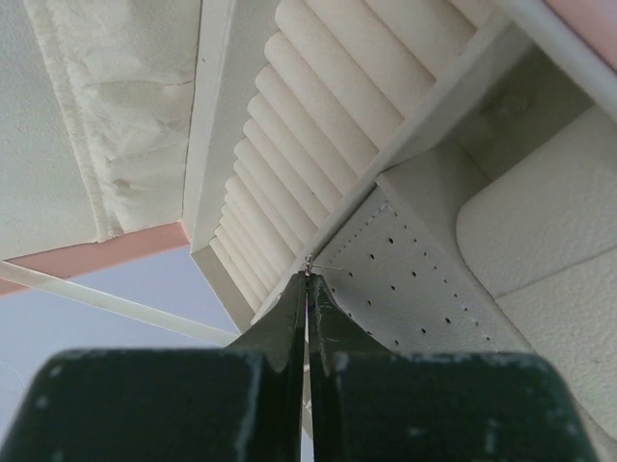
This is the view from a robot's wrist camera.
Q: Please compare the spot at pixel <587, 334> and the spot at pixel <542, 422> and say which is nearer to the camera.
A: It's the spot at pixel <542, 422>.
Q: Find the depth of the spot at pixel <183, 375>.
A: Its depth is about 0.033 metres.
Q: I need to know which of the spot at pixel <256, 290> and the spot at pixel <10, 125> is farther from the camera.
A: The spot at pixel <256, 290> lies farther out.
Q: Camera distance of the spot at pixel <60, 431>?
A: 0.030 metres, roughly.
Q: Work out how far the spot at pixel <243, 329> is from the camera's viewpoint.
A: Maybe 0.239 metres.
